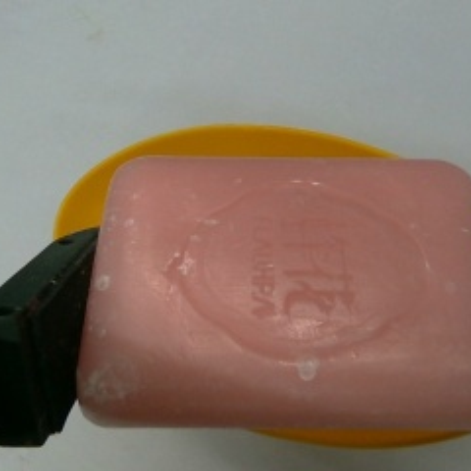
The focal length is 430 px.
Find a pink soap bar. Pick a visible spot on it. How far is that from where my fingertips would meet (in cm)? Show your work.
Where the fingertips would meet: at (282, 260), depth ≈ 11.2 cm
Pink soap bar: at (297, 303), depth ≈ 7.2 cm
Ahead = object depth - fingertip depth = 7.2 - 11.2 = -4.0 cm
Right of the fingertips ≈ -0.1 cm
Down from the fingertips ≈ 0.5 cm
Total distance = sqrt(ahead^2 + right^2 + down^2) = sqrt((-4.0)^2 + (-0.1)^2 + 0.5^2) = 4.0 cm
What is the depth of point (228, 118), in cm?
19.3
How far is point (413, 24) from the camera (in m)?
0.194
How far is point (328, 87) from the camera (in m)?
0.190
